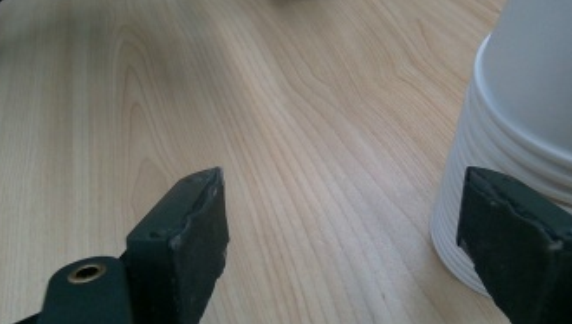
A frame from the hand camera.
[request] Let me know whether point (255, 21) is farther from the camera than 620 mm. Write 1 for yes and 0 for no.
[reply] 0
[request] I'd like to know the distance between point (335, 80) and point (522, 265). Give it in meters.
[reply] ~0.209 m
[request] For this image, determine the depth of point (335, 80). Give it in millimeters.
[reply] ~265 mm
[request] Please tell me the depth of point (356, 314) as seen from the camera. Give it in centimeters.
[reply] ~16.6 cm
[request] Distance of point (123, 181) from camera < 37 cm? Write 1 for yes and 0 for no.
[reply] 1
